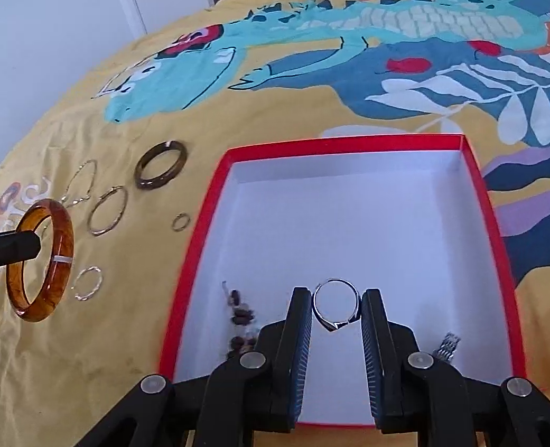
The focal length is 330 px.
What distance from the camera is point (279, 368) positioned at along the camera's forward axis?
0.080 meters

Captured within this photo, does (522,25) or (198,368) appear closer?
(198,368)

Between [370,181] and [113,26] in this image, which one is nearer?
[370,181]

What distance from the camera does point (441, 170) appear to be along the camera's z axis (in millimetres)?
245

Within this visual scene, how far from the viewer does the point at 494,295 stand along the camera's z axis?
6.33 inches

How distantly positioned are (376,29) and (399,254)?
45.2 cm

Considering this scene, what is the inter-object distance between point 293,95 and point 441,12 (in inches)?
16.24

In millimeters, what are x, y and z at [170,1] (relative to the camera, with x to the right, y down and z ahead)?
(-760, -1416, 1696)

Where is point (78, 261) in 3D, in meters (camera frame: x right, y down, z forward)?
(-0.224, 0.042, 0.317)

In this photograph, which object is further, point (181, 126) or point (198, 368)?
point (181, 126)

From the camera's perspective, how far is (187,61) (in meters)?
0.622

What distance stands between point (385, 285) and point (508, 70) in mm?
355

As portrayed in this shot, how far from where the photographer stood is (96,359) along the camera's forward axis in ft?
0.748

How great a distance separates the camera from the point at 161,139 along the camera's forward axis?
0.417 metres

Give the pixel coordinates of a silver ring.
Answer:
(337, 312)

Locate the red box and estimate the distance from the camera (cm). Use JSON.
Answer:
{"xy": [482, 193], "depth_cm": 18.8}

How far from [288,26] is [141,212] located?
51.2 centimetres

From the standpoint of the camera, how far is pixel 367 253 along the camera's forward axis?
0.226m

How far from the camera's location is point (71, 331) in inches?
10.02
